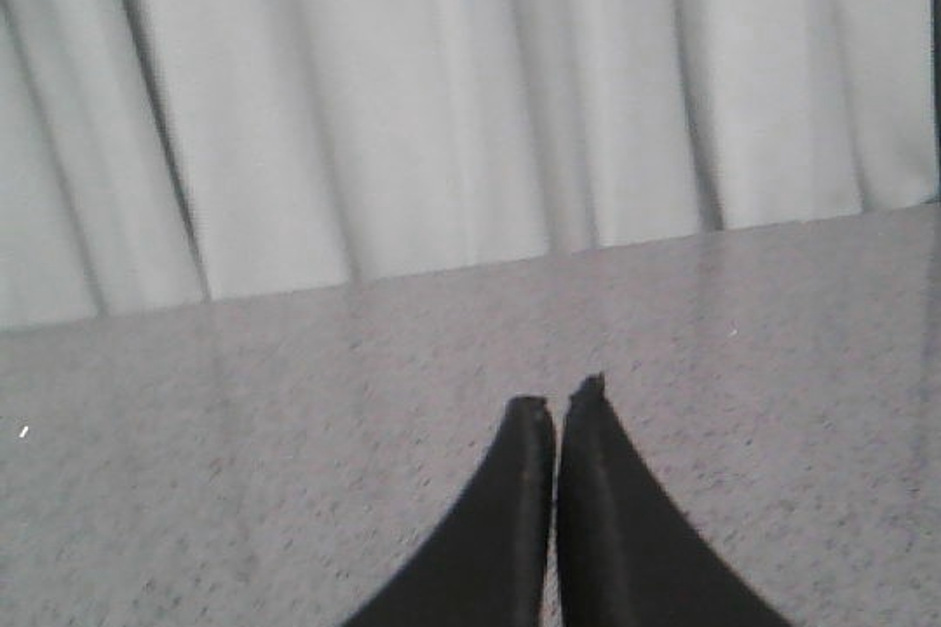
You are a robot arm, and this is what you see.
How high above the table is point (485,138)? 10.2 cm
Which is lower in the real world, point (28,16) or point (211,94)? Point (211,94)
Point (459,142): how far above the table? 10.3 cm
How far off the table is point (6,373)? 0.0 cm
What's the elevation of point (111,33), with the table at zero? 19.9 cm
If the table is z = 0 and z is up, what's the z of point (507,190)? 5.9 cm
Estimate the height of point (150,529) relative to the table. 0.0 cm
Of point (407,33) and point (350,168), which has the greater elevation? Point (407,33)
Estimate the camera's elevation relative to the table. 22.6 cm
